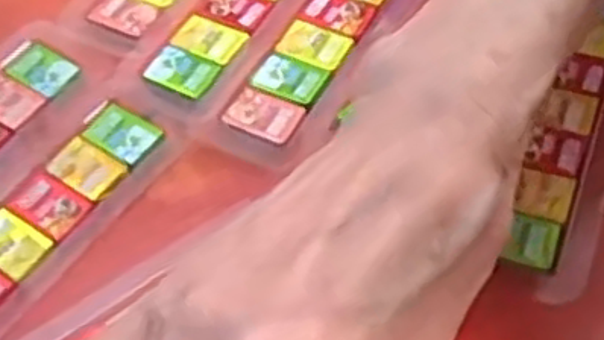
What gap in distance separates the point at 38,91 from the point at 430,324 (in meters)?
0.190

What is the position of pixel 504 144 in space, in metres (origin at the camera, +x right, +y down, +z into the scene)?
(0.050, -0.006, 0.226)

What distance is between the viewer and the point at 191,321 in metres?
0.206

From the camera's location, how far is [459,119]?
0.746 feet

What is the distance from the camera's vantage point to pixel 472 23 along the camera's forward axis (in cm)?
24.0

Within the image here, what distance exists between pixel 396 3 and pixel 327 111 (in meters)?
0.055

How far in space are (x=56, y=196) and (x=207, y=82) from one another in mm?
64

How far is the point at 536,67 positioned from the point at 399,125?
0.126ft

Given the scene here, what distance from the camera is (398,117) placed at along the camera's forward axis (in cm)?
23.2

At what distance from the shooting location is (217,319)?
20.5 centimetres

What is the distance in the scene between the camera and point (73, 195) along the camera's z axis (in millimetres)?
317

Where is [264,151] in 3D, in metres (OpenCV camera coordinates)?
(-0.012, -0.007, 0.318)

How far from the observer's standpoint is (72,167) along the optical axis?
12.69 inches

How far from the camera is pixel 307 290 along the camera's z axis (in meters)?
0.205

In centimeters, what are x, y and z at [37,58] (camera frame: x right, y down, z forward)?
(-9.7, -4.1, 35.3)

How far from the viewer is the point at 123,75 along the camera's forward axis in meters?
0.344
